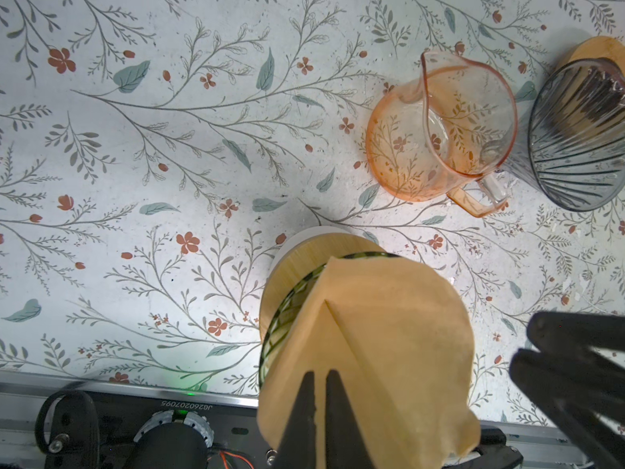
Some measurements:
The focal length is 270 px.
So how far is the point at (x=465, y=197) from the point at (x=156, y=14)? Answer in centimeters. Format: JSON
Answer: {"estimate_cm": 30.7}
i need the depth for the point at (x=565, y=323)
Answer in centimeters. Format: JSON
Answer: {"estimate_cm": 9.1}
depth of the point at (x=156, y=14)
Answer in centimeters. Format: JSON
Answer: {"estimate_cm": 22.7}
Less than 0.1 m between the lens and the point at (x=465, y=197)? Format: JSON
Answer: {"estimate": false}
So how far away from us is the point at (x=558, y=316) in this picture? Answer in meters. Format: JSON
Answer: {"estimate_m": 0.093}
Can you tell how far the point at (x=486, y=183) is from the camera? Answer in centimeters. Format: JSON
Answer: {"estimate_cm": 21.0}
